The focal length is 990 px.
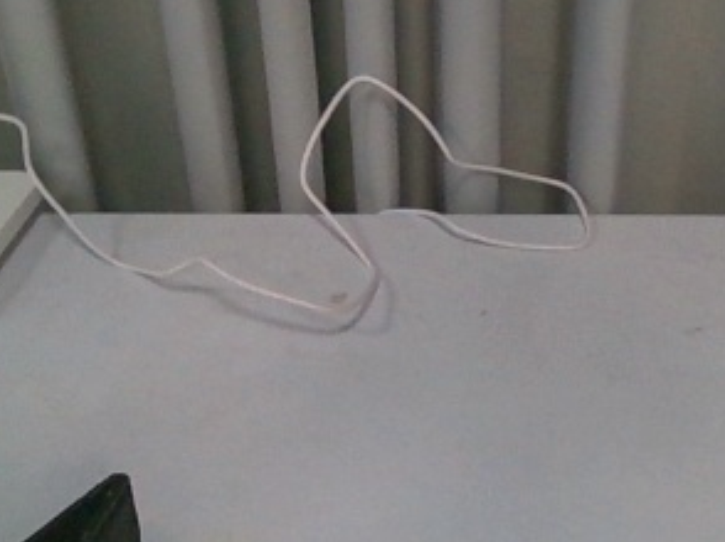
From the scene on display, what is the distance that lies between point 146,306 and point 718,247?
306mm

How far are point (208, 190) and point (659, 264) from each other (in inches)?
11.07

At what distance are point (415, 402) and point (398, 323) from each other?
6.2 centimetres

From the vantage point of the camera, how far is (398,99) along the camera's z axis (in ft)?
1.814

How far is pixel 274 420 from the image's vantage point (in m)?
0.422

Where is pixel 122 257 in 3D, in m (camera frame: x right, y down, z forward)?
(-0.130, -0.007, 0.549)

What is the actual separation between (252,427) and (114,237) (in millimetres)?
193

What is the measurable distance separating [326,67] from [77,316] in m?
0.200

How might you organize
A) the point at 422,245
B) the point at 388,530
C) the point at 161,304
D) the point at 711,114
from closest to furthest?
the point at 388,530
the point at 161,304
the point at 422,245
the point at 711,114

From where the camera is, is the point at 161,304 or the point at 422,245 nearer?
the point at 161,304

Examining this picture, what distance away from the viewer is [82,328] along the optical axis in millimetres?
489

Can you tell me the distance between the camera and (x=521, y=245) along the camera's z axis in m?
0.537

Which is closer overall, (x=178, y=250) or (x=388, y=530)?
(x=388, y=530)

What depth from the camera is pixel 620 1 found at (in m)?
0.527

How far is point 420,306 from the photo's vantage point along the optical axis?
48.9 cm

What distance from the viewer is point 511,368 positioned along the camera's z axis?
1.453 ft

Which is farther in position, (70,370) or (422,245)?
(422,245)

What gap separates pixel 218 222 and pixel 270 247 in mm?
46

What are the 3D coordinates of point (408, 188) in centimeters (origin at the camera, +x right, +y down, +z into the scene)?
(2.8, -5.0, 59.4)

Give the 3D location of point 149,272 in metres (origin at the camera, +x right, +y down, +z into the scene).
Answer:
(-0.112, 0.001, 0.529)

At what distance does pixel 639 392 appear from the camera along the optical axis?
1.382 feet

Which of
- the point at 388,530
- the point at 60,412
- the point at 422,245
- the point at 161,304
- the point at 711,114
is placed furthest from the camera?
the point at 711,114

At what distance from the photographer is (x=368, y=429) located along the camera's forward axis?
16.25 inches
